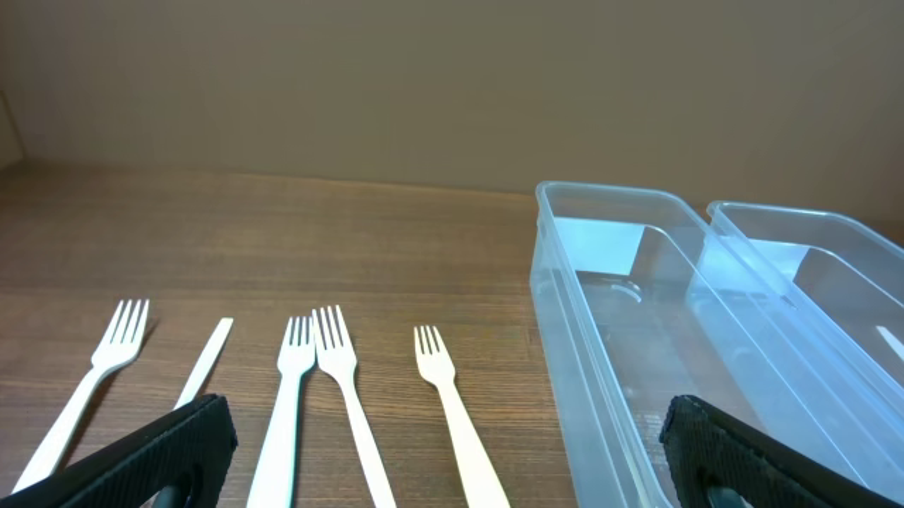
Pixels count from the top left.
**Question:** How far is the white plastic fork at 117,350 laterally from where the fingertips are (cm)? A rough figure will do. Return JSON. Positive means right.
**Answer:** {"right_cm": -24}

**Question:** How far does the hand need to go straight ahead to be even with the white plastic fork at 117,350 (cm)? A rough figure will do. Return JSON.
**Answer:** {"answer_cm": 19}

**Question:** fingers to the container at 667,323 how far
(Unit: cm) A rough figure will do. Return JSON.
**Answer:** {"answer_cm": 37}

